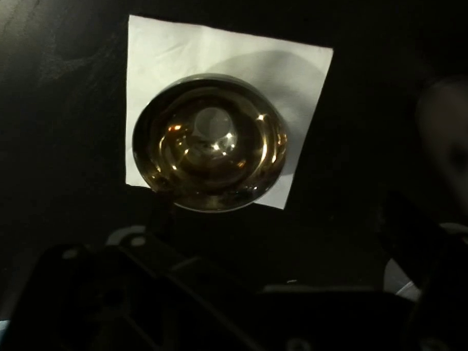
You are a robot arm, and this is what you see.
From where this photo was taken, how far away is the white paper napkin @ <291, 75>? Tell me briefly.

It's about 31.6 centimetres away.

